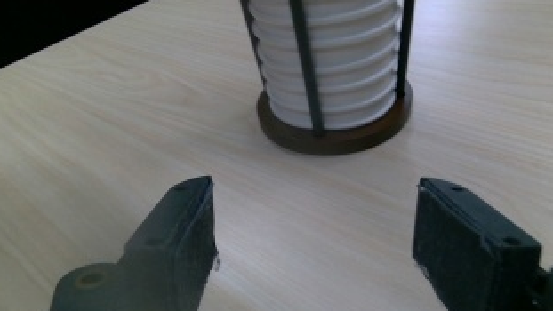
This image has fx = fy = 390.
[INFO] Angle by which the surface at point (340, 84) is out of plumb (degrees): 3°
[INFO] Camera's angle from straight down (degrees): 52°
